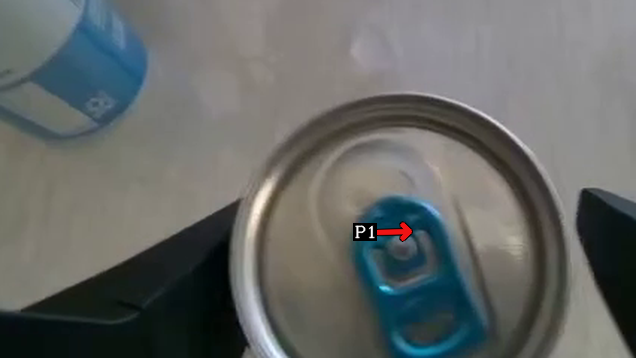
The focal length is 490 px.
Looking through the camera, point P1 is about 7.5 centimetres away.
